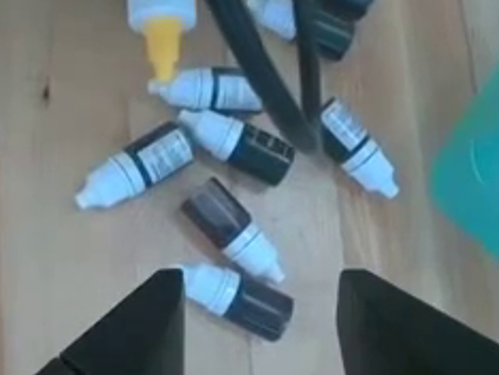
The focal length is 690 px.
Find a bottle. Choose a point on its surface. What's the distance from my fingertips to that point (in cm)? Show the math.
Where the fingertips would meet: at (263, 293), depth ≈ 10.9 cm
Bottle: at (154, 158), depth ≈ 26.4 cm
Forward = object depth − fingertip depth = 26.4 − 10.9 = 15.5 cm
Right of the fingertips ≈ -2.6 cm
Down from the fingertips ≈ -2.5 cm
Straight-line distance = √(forward² + right² + down²) = √(15.5² + (-2.6)² + (-2.5)²) = 15.9 cm
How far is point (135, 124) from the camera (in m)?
0.284
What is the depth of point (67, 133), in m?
0.277
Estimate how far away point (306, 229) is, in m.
0.291
